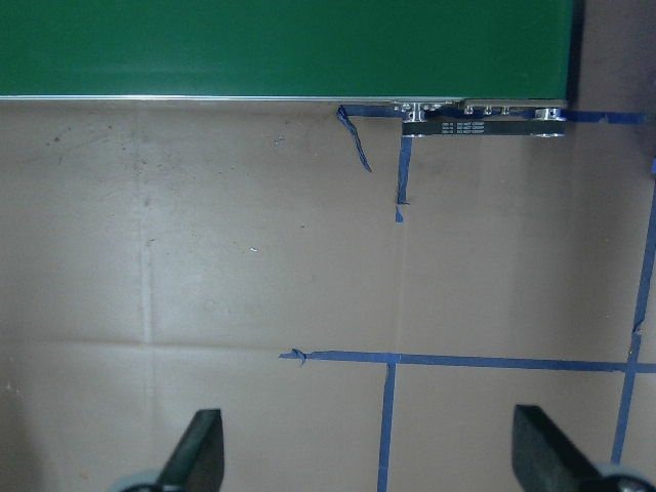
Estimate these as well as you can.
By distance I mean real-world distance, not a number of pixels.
> how far apart the spot at 392,166 and the spot at 615,24
232 mm
> What depth would a depth sensor at the camera report for the spot at 615,24?
Maybe 419 mm.
> What's the range from the camera to the spot at 263,400?
That's 494 mm.
